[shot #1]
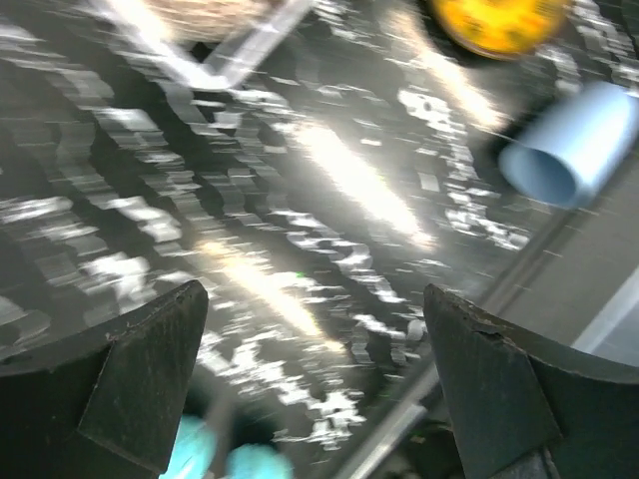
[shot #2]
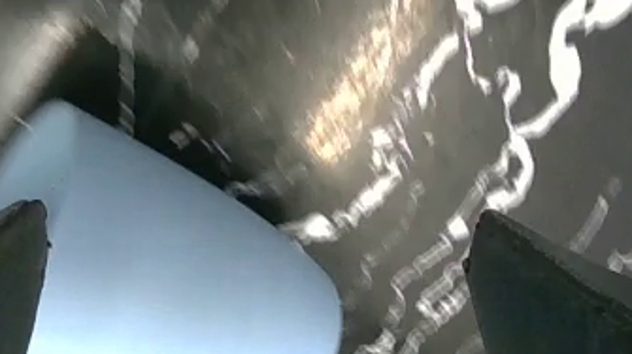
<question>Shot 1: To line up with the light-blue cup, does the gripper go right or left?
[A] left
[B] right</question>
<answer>B</answer>
